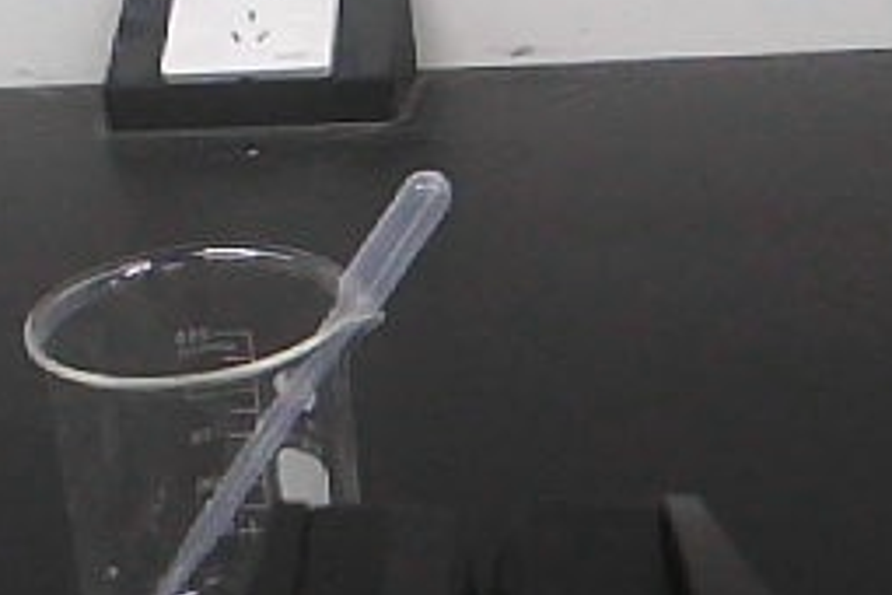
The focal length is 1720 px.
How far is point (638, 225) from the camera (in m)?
0.68
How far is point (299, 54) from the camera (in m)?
0.84
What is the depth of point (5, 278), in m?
0.67
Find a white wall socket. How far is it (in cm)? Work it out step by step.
Location: (246, 15)
Edge pixels: (170, 18), (337, 9)
Size in the image = √((337 - 170)² + (18 - 9)²) = 167 px
Physical size ≈ 8.4 cm
Depth = focal length × physical size / size in the image = 1720 × 8.4 / 167 = 86.5 cm
